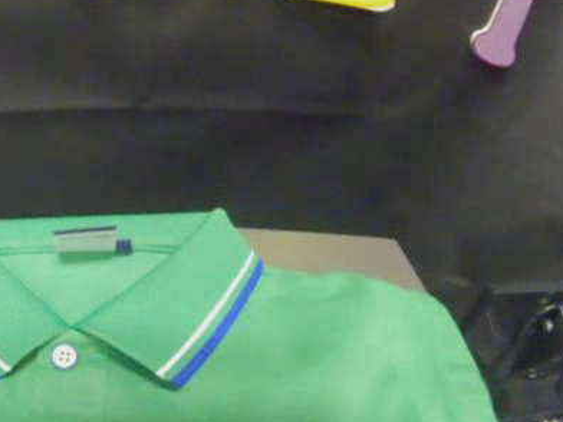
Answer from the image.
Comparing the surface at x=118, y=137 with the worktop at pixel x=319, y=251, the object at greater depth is the surface at x=118, y=137.
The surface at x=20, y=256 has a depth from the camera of 19.2 centimetres.
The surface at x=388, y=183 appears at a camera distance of 72.3 centimetres.
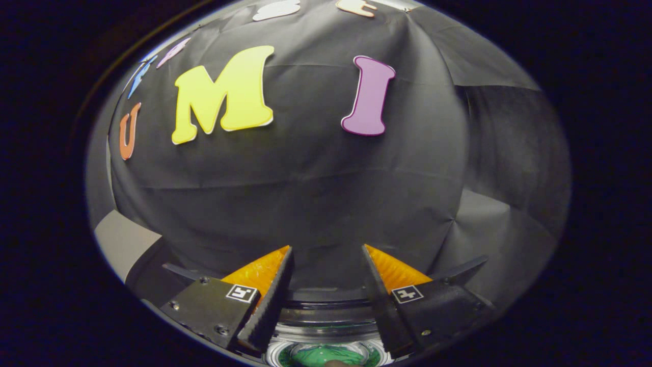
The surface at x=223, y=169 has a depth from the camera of 41.7 centimetres.
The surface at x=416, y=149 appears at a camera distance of 44.9 centimetres.
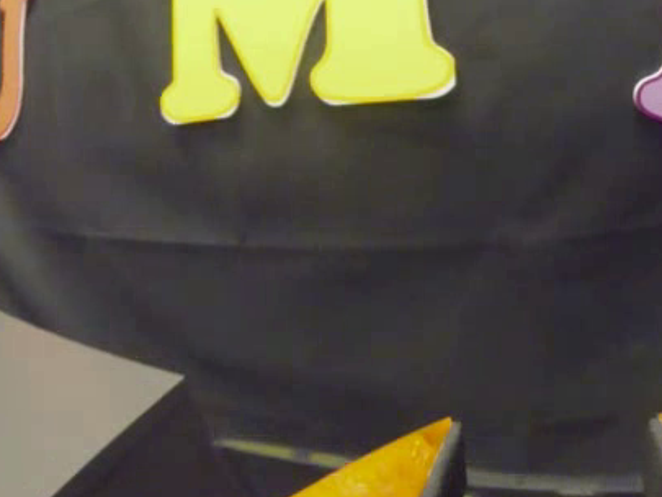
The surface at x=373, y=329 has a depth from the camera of 64.6 centimetres.
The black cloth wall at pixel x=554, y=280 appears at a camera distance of 54.1 centimetres.
